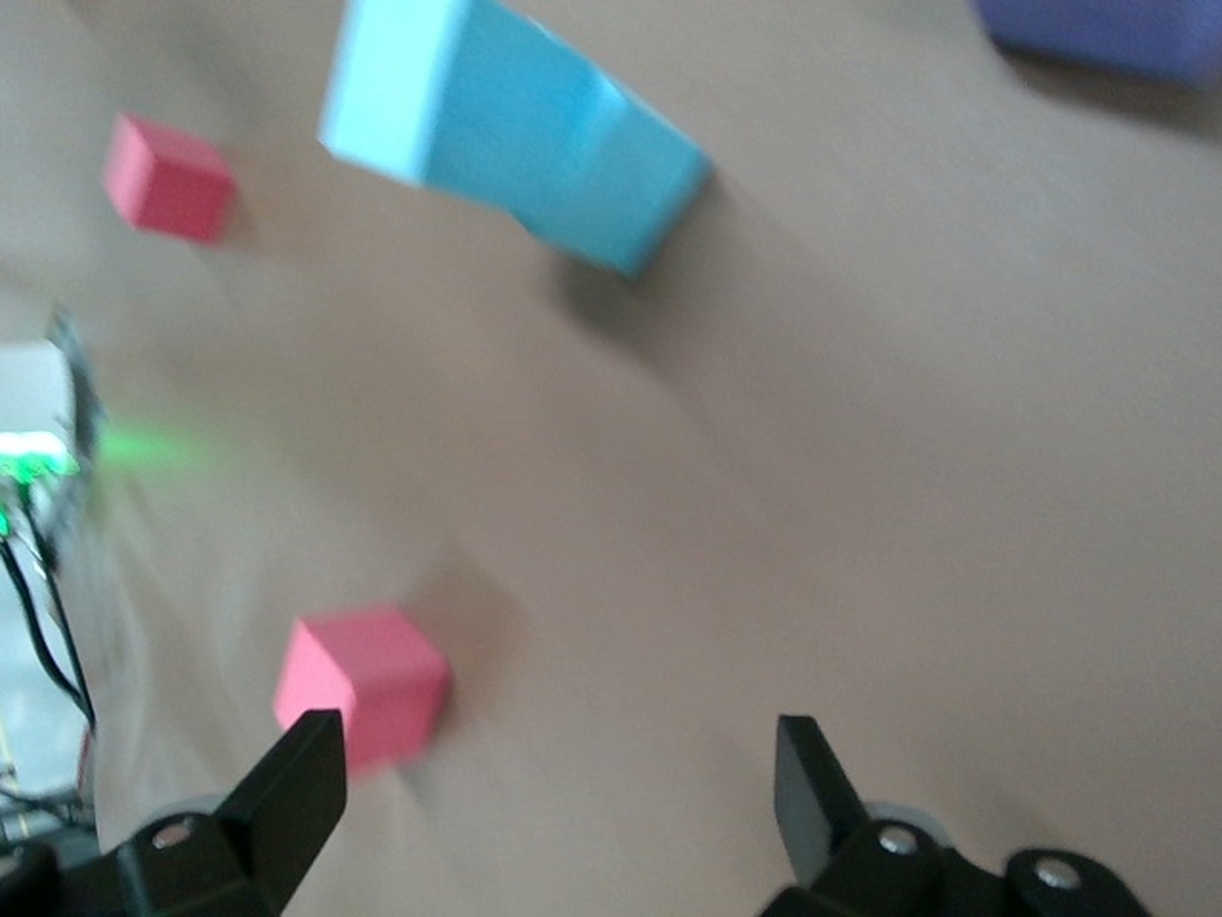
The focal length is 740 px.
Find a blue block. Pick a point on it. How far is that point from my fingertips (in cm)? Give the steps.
Where the fingertips would meet: pixel (567, 730), depth ≈ 16.4 cm
Blue block: pixel (455, 96), depth ≈ 22.7 cm
Forward = object depth - fingertip depth = 22.7 - 16.4 = 6.3 cm
Right of the fingertips ≈ -3.9 cm
Down from the fingertips ≈ -17.2 cm
Distance = √(forward² + right² + down²) = √(6.3² + (-3.9)² + (-17.2)²) = 18.7 cm
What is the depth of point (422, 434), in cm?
42.0
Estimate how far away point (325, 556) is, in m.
0.479
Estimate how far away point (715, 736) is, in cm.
29.8
